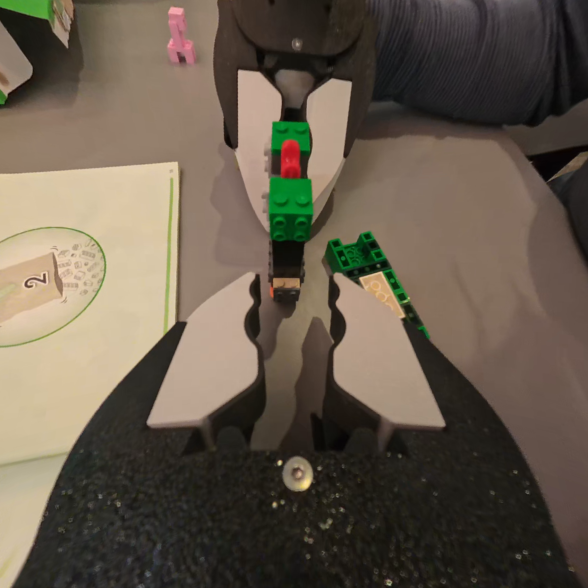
Operator: Which of these two is further from the camera: the lego build at column 290, row 202, the spot at pixel column 287, row 337?
[A] the lego build at column 290, row 202
[B] the spot at pixel column 287, row 337
Robot: [B]
Operator: Hey, which is nearer the camera, the spot at pixel column 110, row 236 or the spot at pixel column 117, row 91?
[A] the spot at pixel column 110, row 236
[B] the spot at pixel column 117, row 91
Robot: [A]
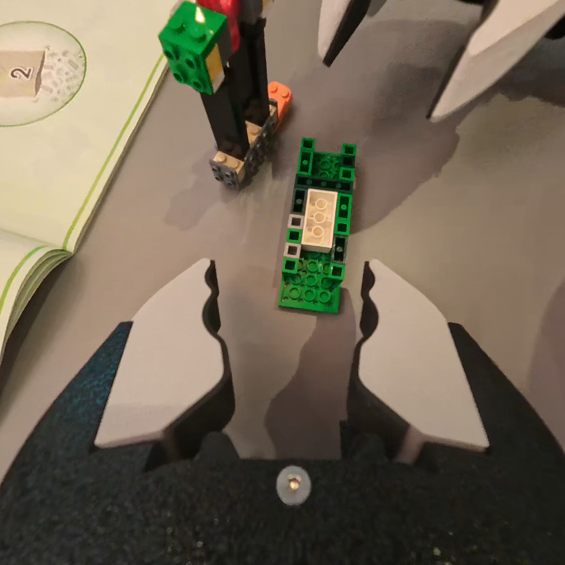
Operator: Which of these two is further from the camera: the spot at pixel column 254, row 9, the open instruction booklet at column 35, row 158?
[A] the spot at pixel column 254, row 9
[B] the open instruction booklet at column 35, row 158
Robot: [B]
Operator: Hey, which is nearer the camera, the spot at pixel column 539, row 248 or the spot at pixel column 433, row 38?
[A] the spot at pixel column 433, row 38
[B] the spot at pixel column 539, row 248
Robot: [B]
